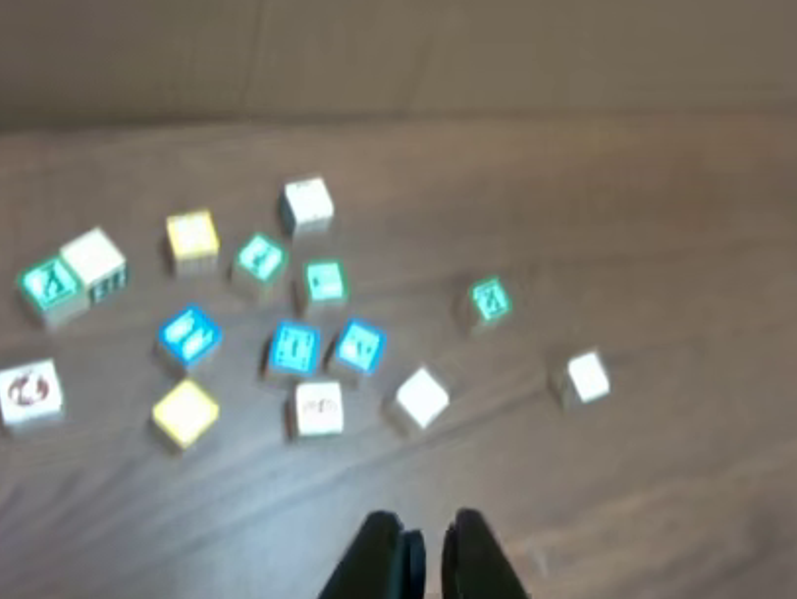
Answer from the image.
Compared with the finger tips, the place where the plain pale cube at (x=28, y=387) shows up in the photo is higher.
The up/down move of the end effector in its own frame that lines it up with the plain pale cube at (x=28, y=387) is 13 cm down.
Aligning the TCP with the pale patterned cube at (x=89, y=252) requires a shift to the left.
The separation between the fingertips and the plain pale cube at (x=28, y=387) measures 36 cm.
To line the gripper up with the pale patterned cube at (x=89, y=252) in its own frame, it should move 21 cm to the left and 7 cm down.
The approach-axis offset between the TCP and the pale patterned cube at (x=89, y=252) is 32 cm.
